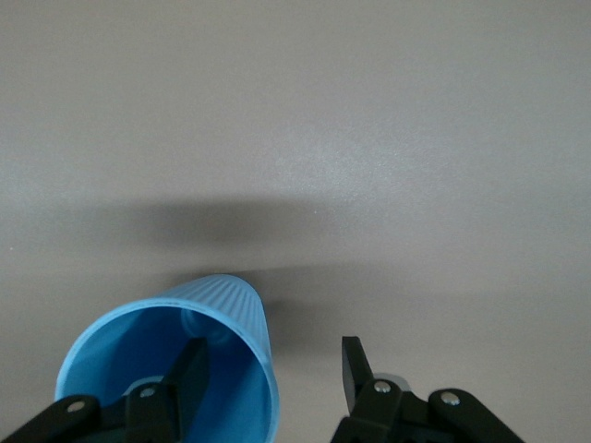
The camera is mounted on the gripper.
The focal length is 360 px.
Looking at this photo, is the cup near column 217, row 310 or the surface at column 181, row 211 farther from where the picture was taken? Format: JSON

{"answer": "surface at column 181, row 211"}

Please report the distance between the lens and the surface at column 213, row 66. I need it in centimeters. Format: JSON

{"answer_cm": 22.5}

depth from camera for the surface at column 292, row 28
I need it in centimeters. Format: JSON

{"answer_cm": 22.4}

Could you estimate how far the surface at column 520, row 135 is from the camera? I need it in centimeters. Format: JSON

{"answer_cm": 23.1}

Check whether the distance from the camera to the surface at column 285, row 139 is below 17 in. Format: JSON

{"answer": true}

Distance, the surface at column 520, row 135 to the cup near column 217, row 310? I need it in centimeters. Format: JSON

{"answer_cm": 21.9}

